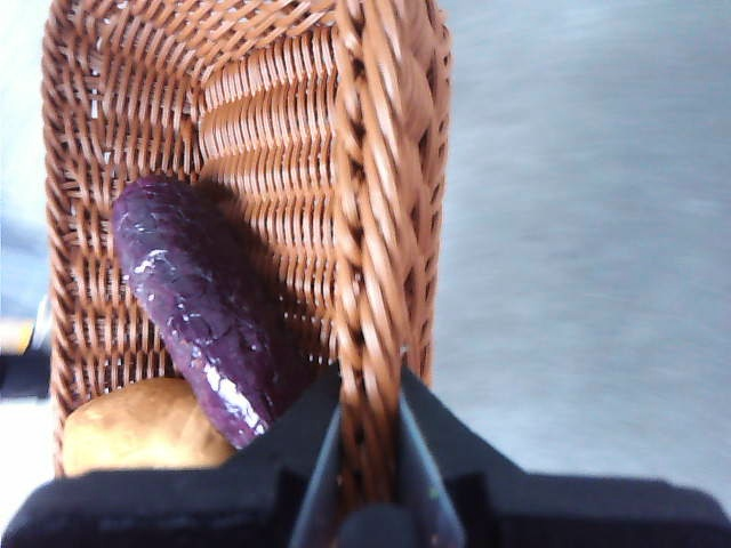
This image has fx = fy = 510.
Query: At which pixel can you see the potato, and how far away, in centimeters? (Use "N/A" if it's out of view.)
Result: (137, 427), 18.1 centimetres
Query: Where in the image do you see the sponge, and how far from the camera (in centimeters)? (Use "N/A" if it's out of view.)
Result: N/A
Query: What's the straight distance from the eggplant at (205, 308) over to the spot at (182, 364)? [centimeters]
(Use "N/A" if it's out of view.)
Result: 2.0 centimetres.
